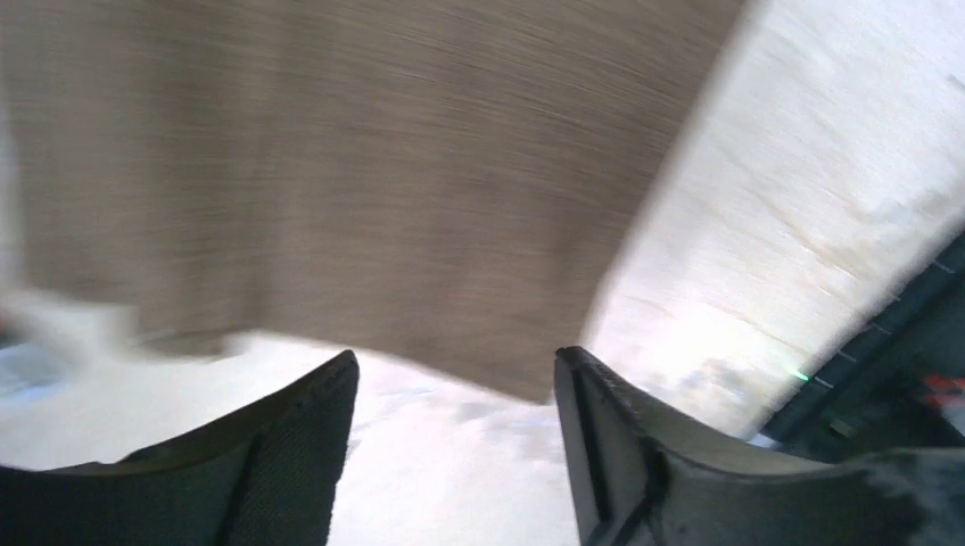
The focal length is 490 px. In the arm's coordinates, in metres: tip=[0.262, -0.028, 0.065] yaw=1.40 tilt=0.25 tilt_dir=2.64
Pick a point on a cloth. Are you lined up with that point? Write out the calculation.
Cloth: pixel (349, 173)
Spot straight below the gripper: (457, 255)
Error right in the image ≈ -0.038 m
Error up in the image ≈ 0.037 m
Image right, in the arm's axes = (cos(yaw), sin(yaw)) = (cos(1.40), sin(1.40)) = (0.170, 0.985)
Image up, in the arm's axes = (-sin(yaw), cos(yaw)) = (-0.985, 0.170)
Move = error right * image right + error up * image up = -0.038 * (0.170, 0.985) + 0.037 * (-0.985, 0.170) = (-0.043, -0.031) m
Goal = tip + move = (0.262, -0.028) + (-0.043, -0.031) = (0.219, -0.059) m
Distance to move = sqrt((-0.043)^2 + (-0.031)^2) = 0.053 m
Lined up (within 0.02 m)? 0.053 >= 0.02, so no
